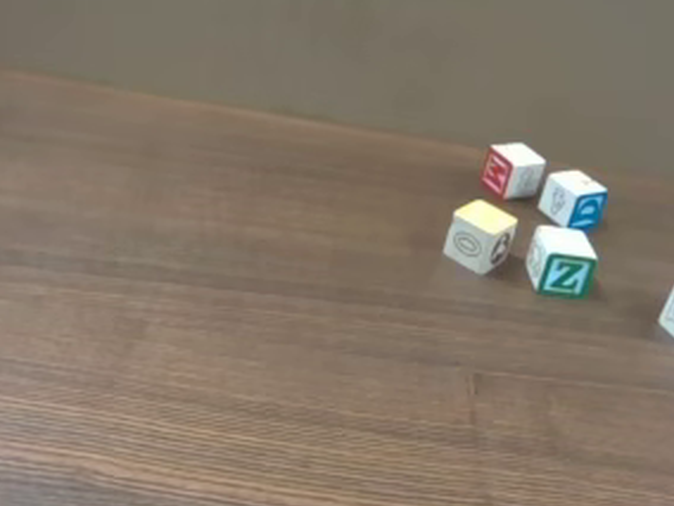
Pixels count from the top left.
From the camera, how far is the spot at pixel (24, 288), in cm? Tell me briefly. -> 38.8 centimeters or so.
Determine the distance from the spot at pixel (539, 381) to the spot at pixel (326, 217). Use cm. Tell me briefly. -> Roughly 17.4 centimeters.
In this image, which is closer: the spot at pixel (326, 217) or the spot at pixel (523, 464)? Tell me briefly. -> Pretty sure it's the spot at pixel (523, 464).
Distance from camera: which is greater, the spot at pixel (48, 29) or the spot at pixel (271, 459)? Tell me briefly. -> The more distant is the spot at pixel (48, 29).
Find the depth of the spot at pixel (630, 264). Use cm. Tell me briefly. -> The depth is 50.6 centimeters.
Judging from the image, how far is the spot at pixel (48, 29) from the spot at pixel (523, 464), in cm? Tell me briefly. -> They're about 47.8 centimeters apart.
